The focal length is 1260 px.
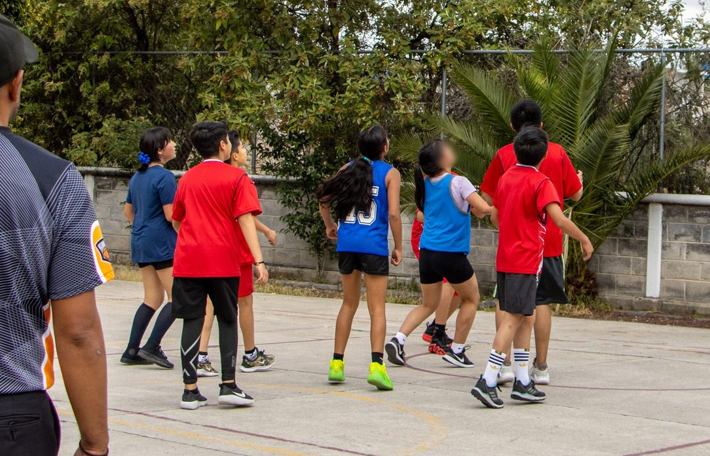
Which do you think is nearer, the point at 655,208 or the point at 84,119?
the point at 655,208

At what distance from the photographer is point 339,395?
8959mm

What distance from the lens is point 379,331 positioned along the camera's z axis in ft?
29.7

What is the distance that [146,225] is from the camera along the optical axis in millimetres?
9960

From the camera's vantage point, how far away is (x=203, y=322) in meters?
8.74

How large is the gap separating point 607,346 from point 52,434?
976 centimetres

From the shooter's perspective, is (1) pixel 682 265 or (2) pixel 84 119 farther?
(2) pixel 84 119

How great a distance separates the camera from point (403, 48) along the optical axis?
16.4 metres

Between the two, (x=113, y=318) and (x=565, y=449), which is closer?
(x=565, y=449)

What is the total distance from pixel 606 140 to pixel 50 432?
40.4 ft

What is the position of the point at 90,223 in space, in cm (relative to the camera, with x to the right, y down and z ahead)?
(-66, -1, 310)

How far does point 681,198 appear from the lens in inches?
577

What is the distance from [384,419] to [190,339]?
1.36 meters

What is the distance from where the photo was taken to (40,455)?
2.90m

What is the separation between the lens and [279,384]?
368 inches

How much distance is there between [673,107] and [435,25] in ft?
11.1

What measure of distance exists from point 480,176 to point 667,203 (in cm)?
219

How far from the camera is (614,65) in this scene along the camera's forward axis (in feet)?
50.2

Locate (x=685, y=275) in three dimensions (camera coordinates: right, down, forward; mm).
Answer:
(3801, 545, 14716)

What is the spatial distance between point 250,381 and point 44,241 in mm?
6571

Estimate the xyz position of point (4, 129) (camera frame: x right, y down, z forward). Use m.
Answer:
(-0.86, -0.24, 3.08)

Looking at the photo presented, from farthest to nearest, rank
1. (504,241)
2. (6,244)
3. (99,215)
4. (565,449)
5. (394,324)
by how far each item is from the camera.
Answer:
(99,215), (394,324), (504,241), (565,449), (6,244)

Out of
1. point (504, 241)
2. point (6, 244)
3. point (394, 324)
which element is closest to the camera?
point (6, 244)
